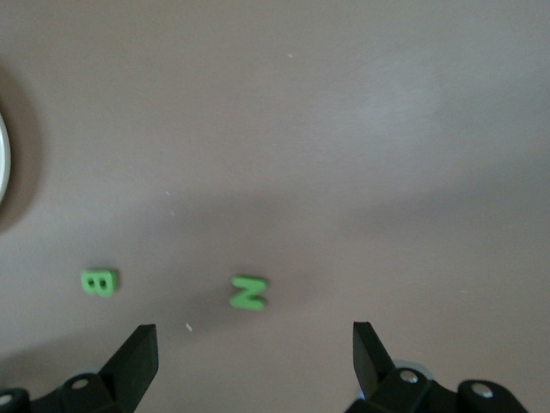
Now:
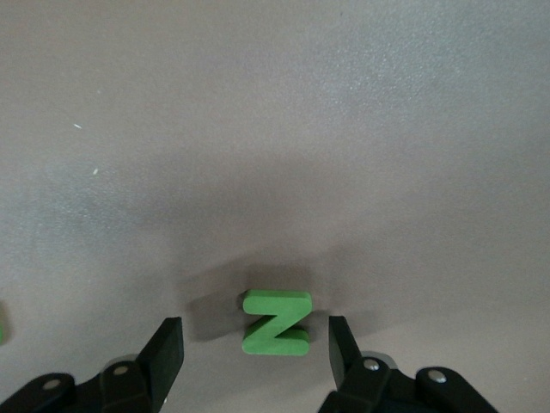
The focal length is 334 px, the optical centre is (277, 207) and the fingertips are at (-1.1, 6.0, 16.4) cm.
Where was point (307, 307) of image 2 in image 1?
[263, 286]
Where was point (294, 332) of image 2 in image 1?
[256, 298]
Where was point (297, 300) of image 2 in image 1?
[258, 282]
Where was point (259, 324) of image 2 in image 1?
[239, 291]
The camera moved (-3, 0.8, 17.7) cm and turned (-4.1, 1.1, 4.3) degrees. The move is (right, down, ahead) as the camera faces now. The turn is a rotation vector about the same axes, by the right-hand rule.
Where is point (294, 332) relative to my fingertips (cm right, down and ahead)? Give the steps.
Same point in image 1: (256, 298)
Lens distortion: small
Corrected for the turn = (256, 298) rotated by (4.1, -1.1, -4.3) degrees = (256, 274)
Shift in y = 274 - 332 = -58 px
Pixels from centre = 274 - 207 = 67 px
Depth = (focal length × move down - pixels from centre × move ahead) / shift = (334 × 0.8 - 67 × 17.7) / (-58) = (267.2 - 1185.9) / (-58) = -918.7 / (-58) = 15.8 cm
Right of the camera = (x - centre x) × depth / focal length = (294 - 277) × 15.8 / 334 = 0.8 cm
Down from the camera = (y - centre y) × depth / focal length = (332 - 207) × 15.8 / 334 = 5.9 cm
From the fingertips = (right, down, depth) - fingertips = (0.8, 5.9, 15.8) - (-1.1, 6.0, 16.4) = (1.9, -0.1, -0.6) cm
Between the fingers? yes
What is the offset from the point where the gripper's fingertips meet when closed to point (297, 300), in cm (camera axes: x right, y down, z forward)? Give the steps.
Same point in image 1: (258, 282)
Lens distortion: small
Corrected for the turn = (258, 282) rotated by (4.1, -1.1, -4.3) degrees = (257, 259)
Shift in y = 259 - 300 = -41 px
Pixels from centre = 259 - 207 = 52 px
Depth = (focal length × move down - pixels from centre × move ahead) / shift = (334 × 0.8 - 52 × 17.7) / (-41) = (267.2 - 920.4) / (-41) = -653.2 / (-41) = 15.9 cm
Right of the camera = (x - centre x) × depth / focal length = (297 - 277) × 15.9 / 334 = 1.0 cm
Down from the camera = (y - centre y) × depth / focal length = (300 - 207) × 15.9 / 334 = 4.4 cm
From the fingertips = (right, down, depth) - fingertips = (1.0, 4.4, 15.9) - (-1.1, 6.0, 16.4) = (2.1, -1.6, -0.5) cm
Between the fingers? maybe
